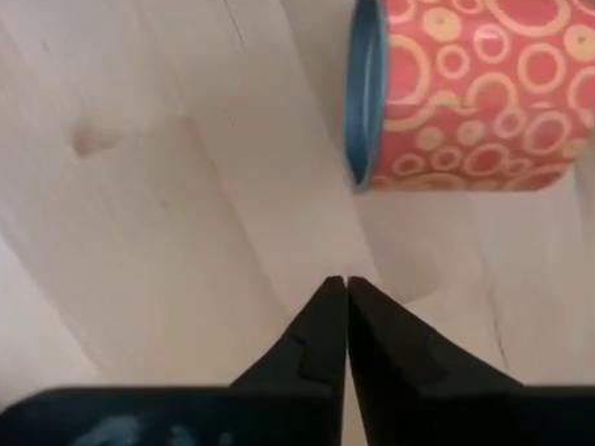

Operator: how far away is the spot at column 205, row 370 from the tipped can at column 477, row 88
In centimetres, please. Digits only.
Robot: 16.4
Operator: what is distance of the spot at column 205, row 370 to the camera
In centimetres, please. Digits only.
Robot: 19.7
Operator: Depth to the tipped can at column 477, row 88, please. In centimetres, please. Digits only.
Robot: 9.9
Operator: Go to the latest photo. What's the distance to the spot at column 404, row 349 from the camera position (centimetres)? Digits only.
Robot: 6.8
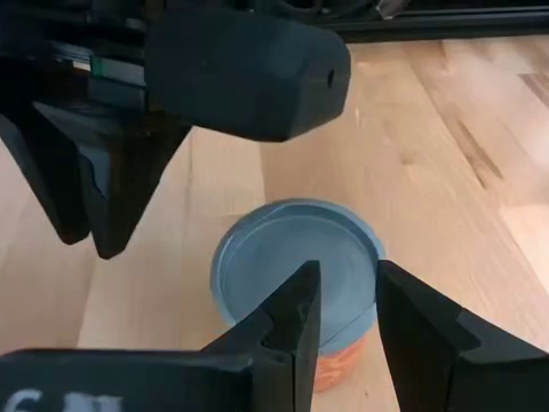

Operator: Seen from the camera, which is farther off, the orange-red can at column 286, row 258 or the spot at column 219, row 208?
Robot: spot at column 219, row 208
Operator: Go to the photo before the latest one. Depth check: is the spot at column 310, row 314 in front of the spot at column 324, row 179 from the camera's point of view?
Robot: yes
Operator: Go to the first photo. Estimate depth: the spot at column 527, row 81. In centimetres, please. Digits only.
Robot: 9.9
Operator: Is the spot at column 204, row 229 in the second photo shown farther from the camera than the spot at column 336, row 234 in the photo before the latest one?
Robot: yes
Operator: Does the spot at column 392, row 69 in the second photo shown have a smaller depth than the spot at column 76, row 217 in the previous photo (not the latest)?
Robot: no
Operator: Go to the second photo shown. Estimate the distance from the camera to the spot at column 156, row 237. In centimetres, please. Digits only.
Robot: 21.7
